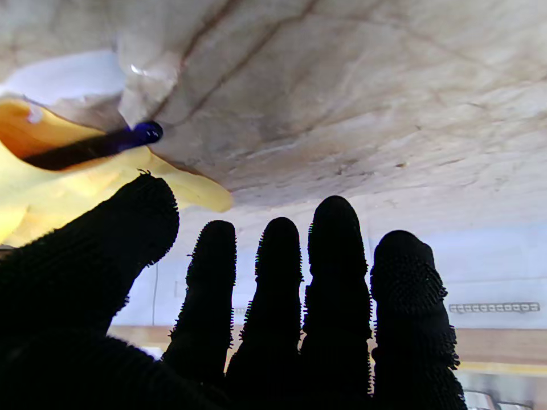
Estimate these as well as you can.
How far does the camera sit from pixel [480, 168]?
0.148 m
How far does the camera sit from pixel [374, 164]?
0.134 m
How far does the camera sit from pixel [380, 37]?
0.063 m
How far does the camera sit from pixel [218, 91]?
0.076 m
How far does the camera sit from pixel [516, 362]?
0.308 m
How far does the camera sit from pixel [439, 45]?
0.066 m
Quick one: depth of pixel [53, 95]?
0.073 m
